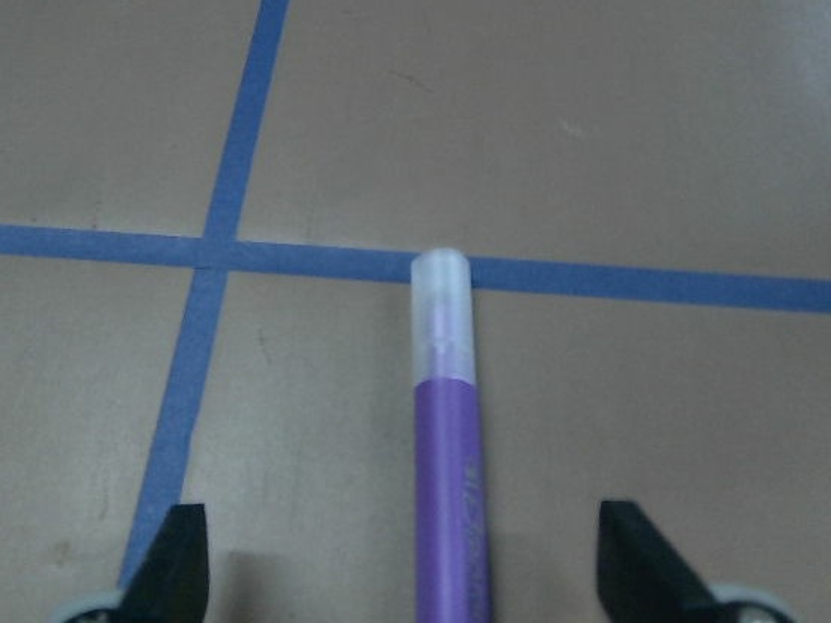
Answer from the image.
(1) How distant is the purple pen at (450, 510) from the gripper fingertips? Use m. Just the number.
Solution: 0.013
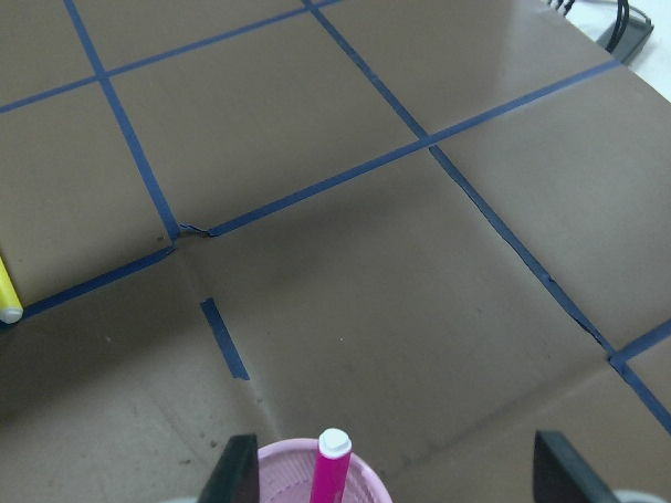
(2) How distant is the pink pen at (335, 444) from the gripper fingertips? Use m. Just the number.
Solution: 0.075
